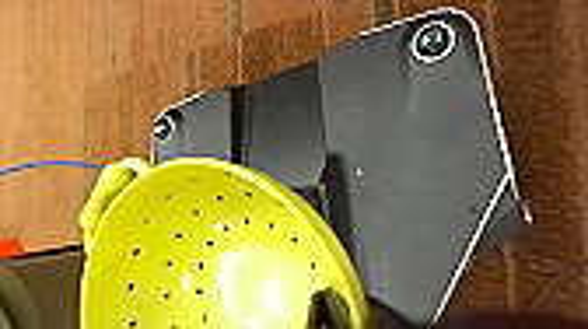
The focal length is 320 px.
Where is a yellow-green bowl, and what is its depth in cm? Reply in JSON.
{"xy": [215, 250], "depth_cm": 15.7}
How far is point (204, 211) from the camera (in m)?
0.157
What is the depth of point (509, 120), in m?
0.614
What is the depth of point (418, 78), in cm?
42.5
